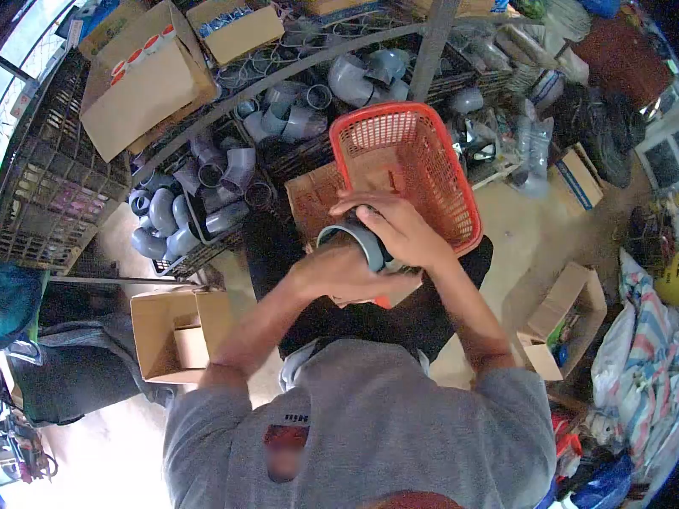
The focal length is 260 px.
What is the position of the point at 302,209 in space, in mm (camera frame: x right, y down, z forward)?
(-125, -152, 866)

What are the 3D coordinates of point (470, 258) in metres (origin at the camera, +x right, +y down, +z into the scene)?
(0.348, 0.010, 0.634)

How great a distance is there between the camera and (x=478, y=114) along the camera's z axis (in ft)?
3.124

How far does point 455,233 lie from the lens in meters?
0.719

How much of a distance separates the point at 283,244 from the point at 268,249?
0.196 ft

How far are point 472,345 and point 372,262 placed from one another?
230 mm

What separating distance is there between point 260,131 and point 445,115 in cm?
75.8

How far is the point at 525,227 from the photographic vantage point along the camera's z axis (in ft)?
3.388

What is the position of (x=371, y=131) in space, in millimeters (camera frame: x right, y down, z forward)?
(104, -388, 759)

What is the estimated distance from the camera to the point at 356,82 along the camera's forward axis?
789 mm

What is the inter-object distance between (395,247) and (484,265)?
453mm

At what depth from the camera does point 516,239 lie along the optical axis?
1.051 metres

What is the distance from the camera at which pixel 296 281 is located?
34.5 centimetres

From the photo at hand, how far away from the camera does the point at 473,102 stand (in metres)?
0.934

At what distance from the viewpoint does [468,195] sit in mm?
598

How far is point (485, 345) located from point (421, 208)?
569mm

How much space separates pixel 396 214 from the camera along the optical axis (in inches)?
13.01

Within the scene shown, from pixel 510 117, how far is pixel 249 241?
1.337 m
